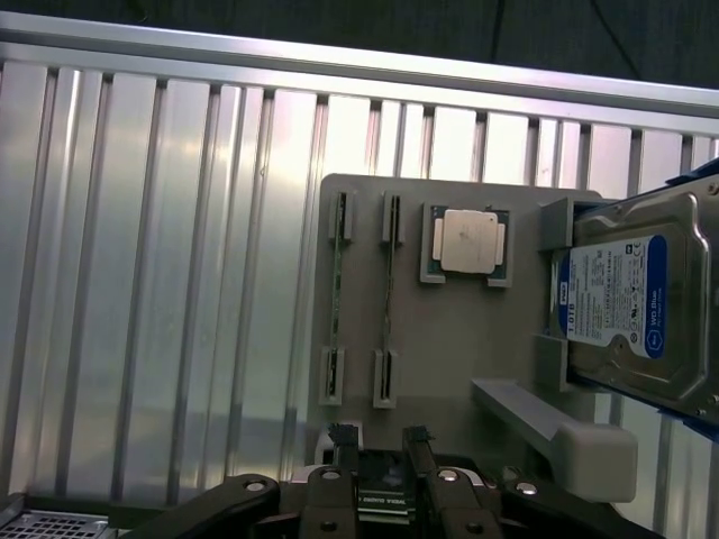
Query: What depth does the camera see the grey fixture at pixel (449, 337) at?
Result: From the viewpoint of this photo, the grey fixture at pixel (449, 337) is 31.4 centimeters away.
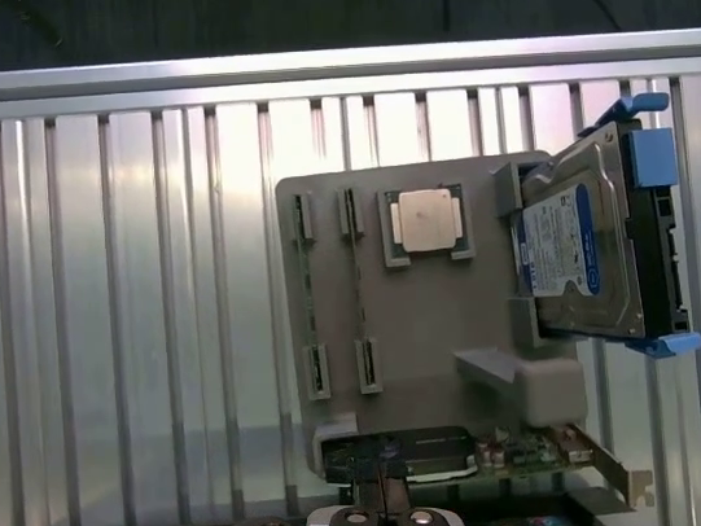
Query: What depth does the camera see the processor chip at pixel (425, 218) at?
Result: From the viewpoint of this photo, the processor chip at pixel (425, 218) is 36.2 centimeters away.
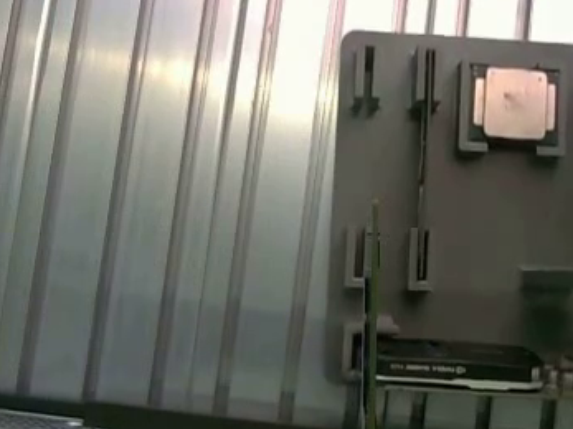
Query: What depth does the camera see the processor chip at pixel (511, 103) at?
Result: From the viewpoint of this photo, the processor chip at pixel (511, 103) is 37.9 centimeters away.
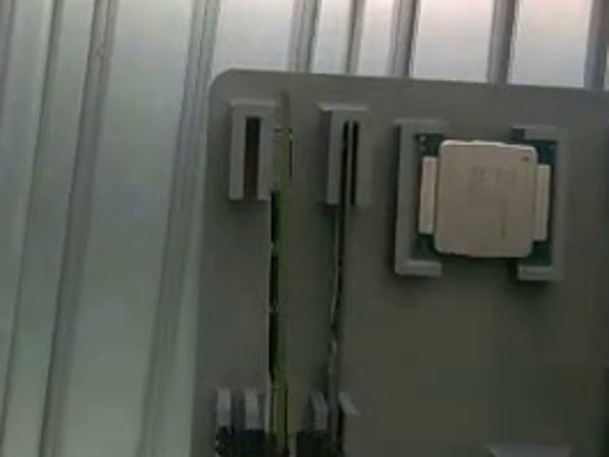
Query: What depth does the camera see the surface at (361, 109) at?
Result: From the viewpoint of this photo, the surface at (361, 109) is 34.1 centimeters away.
